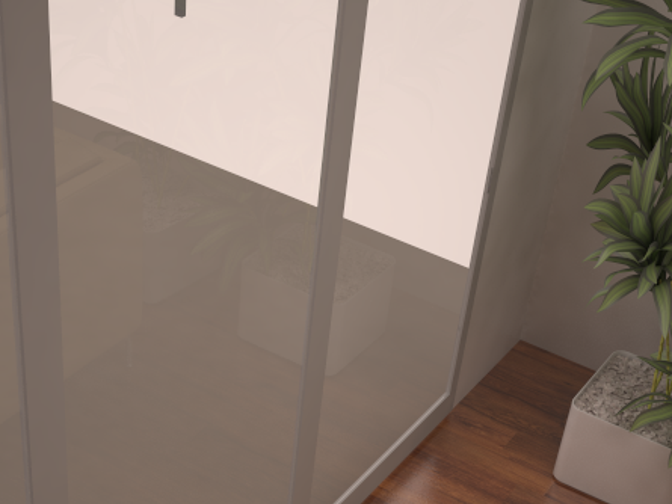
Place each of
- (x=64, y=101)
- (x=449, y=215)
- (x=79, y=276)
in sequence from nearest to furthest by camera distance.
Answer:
(x=64, y=101) → (x=79, y=276) → (x=449, y=215)

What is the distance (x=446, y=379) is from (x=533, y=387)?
1.70 ft

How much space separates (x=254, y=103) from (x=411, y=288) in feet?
4.10

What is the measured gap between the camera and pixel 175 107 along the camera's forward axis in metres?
2.54

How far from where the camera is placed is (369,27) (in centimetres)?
311

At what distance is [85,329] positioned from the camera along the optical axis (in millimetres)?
2512

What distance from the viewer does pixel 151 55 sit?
2422mm

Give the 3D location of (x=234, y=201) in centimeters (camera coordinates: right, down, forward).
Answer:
(-21, -10, 284)

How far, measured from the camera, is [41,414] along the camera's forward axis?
2461 millimetres

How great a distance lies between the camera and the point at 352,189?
3.32 metres

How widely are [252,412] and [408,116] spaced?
843 mm

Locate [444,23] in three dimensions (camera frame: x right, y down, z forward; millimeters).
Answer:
(272, -554, 3455)

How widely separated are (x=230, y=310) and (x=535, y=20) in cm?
154

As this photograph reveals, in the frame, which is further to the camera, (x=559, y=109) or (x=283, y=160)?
(x=559, y=109)

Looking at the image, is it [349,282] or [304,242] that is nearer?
[304,242]

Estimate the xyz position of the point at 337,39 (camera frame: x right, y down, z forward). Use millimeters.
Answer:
(6, -444, 2994)

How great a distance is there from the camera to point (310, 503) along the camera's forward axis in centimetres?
380

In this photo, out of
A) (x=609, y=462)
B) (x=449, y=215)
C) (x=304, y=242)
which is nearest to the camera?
(x=304, y=242)

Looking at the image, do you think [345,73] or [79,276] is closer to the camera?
[79,276]

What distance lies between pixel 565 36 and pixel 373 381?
1.26m

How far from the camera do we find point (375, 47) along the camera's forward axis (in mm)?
3165

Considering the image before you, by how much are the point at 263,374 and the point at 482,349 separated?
1649mm

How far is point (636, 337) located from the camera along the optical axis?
4834 millimetres
